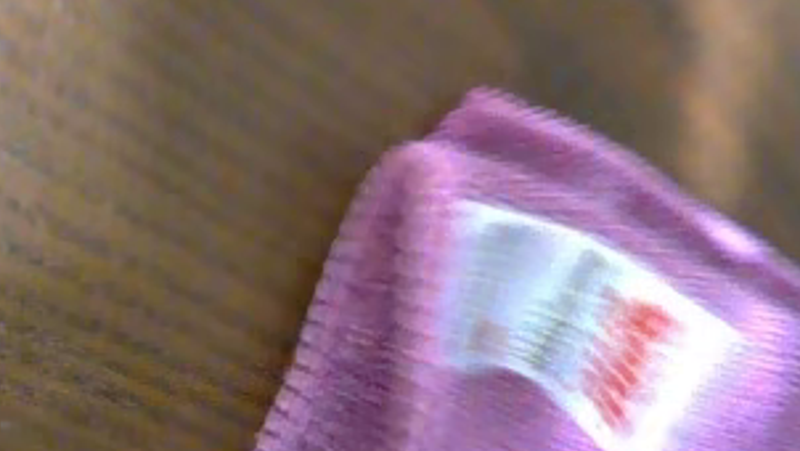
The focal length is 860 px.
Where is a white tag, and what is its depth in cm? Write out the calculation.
Pixel: (568, 317)
Opposite edges: (533, 380), (612, 251)
Apparent span = sqrt((612 - 533)**2 + (380 - 251)**2) = 151 px
Actual span ~ 2.4 cm
Depth = focal length * actual span / apparent span = 860 * 2.4 / 151 = 13.7 cm
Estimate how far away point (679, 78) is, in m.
0.134
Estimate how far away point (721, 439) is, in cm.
16.1
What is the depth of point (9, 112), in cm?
8.9
